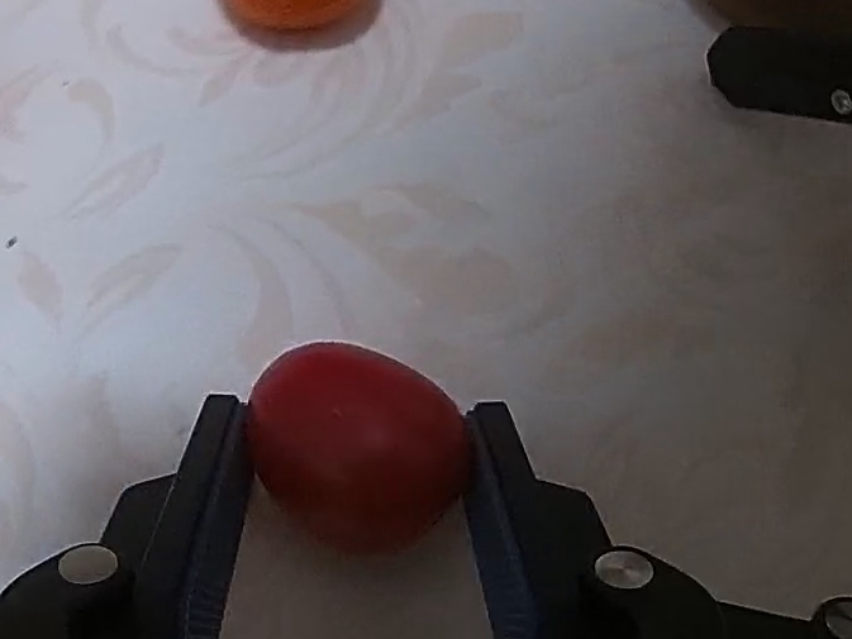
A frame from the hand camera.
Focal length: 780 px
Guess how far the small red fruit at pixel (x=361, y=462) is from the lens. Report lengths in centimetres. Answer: 10.3
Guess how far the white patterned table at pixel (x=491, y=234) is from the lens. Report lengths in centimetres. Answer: 14.9
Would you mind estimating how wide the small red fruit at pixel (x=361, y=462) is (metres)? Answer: 0.034
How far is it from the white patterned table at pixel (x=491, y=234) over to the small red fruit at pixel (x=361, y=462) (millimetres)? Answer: 61
